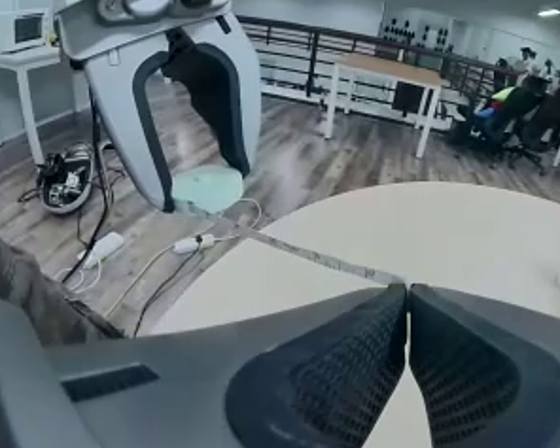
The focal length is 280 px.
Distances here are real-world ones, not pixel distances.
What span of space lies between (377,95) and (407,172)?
1705mm

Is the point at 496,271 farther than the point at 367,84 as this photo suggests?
No

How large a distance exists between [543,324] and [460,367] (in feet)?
0.09

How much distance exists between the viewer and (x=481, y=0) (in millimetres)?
2677

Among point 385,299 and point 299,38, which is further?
point 299,38

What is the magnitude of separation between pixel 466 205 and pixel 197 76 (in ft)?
1.71

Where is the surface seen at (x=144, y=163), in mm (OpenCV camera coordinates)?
(-80, -31, 174)

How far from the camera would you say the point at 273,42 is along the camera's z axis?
359.6 centimetres

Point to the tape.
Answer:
(311, 259)

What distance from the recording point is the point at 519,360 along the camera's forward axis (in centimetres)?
5.0

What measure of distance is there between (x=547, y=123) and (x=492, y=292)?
2.73 m

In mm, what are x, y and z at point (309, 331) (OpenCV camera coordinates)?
(7, 29, 80)

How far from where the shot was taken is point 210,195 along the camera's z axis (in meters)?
0.20

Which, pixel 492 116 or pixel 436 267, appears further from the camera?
pixel 492 116

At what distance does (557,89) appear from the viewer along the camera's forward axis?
1.47 m

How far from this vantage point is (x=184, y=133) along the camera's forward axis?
2593 mm

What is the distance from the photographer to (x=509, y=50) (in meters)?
2.91

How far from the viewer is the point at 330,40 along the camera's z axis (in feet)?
11.00
